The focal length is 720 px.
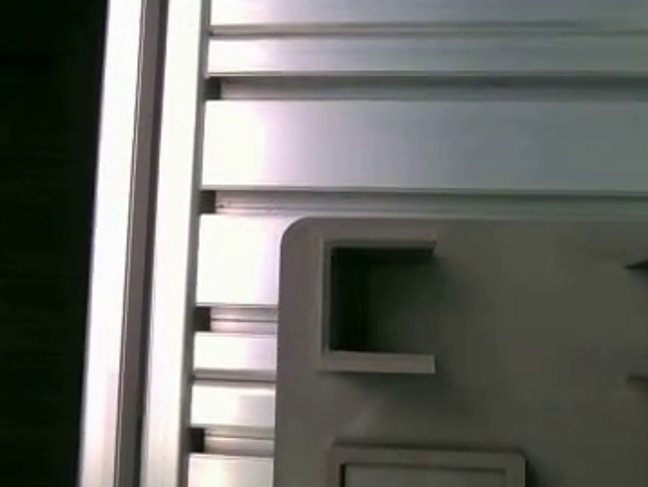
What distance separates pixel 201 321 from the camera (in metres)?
0.23

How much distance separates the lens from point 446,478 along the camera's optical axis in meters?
0.20

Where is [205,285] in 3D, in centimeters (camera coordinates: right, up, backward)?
(-3.9, -1.4, -23.4)

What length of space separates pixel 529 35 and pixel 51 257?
100.0cm

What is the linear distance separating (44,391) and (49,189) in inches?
12.36

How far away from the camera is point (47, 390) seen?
3.532 ft

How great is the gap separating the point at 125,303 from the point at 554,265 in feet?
0.45

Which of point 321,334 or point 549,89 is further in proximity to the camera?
point 549,89

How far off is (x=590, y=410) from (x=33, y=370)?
1025mm

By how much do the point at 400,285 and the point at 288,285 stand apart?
0.116 feet

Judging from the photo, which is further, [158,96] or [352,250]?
[158,96]

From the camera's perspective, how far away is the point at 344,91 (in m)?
0.24

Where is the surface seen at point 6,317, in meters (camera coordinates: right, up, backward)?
(-0.491, -0.115, -1.093)

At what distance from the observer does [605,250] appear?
0.22 m

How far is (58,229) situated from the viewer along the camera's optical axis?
110.7 cm

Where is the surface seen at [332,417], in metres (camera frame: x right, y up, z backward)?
(0.002, -0.053, -0.217)

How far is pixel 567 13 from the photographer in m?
0.23

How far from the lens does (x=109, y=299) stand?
0.764 feet

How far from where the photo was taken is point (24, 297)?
43.12 inches

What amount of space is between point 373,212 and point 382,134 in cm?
2.5

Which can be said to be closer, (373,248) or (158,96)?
(373,248)
